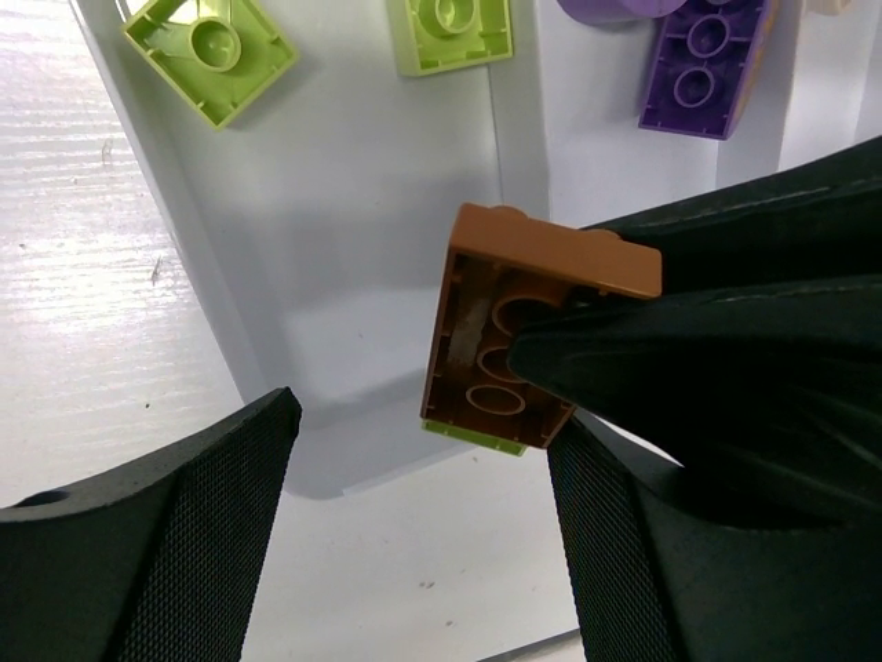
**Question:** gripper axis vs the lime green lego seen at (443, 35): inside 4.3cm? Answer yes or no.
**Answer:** no

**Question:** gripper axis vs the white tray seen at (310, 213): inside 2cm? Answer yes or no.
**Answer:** no

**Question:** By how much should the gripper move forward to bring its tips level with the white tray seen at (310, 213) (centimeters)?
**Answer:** 7

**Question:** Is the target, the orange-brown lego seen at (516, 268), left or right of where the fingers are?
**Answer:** right

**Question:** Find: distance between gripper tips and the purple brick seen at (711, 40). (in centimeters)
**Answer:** 16

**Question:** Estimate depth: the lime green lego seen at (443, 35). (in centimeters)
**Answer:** 16

